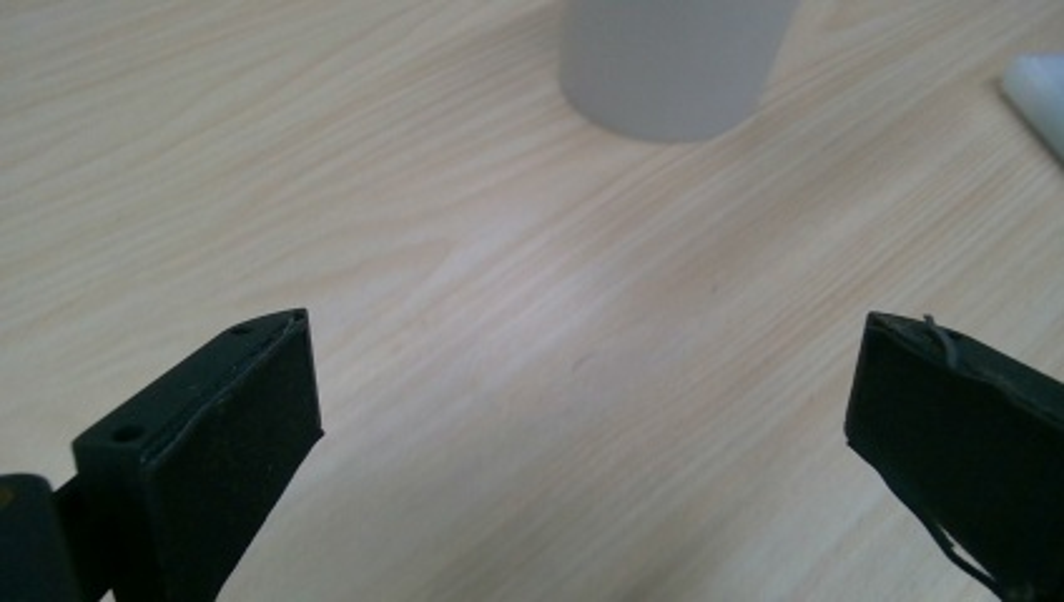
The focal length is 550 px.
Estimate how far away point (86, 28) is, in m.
0.253
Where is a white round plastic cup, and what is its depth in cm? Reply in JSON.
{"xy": [666, 58], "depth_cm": 17.9}
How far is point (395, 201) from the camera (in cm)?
19.2
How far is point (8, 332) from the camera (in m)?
0.166
